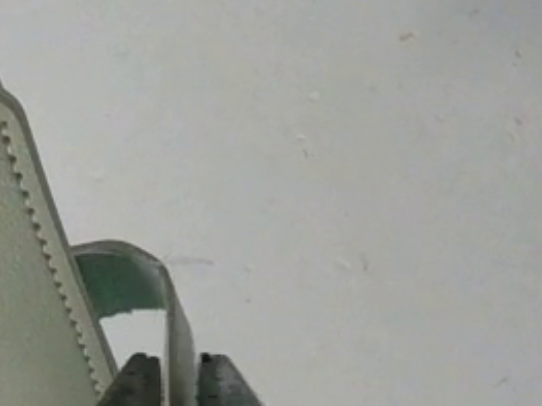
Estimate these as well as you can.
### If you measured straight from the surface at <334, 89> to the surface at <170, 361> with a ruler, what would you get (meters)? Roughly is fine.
0.16 meters

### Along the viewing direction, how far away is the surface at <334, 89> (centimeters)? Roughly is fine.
28 centimeters

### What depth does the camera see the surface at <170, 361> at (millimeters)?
132 millimeters

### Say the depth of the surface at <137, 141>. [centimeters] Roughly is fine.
31 centimeters

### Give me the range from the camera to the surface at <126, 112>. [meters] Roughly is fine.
0.31 meters

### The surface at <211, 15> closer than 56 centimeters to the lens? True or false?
true

